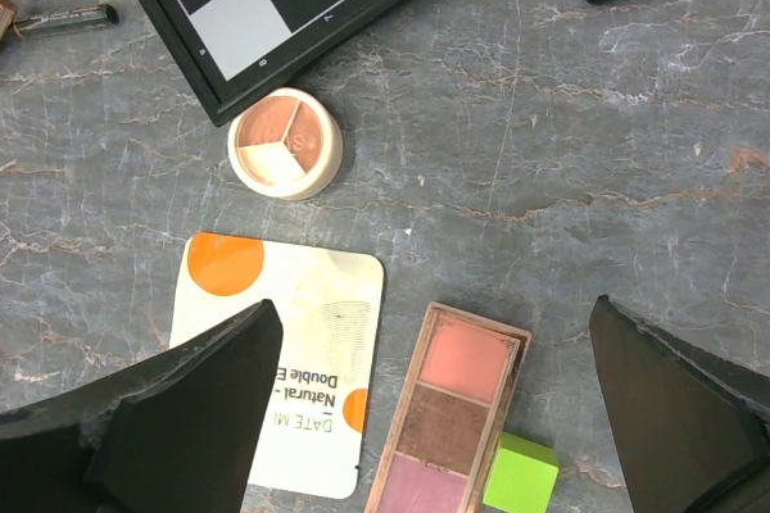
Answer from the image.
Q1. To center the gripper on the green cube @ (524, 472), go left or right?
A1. right

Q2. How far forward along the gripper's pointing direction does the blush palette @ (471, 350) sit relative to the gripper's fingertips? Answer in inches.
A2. 1.5 in

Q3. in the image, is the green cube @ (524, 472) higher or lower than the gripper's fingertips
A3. lower

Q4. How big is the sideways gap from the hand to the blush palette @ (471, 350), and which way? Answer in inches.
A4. right by 0.6 in

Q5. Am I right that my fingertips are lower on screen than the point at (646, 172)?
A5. yes

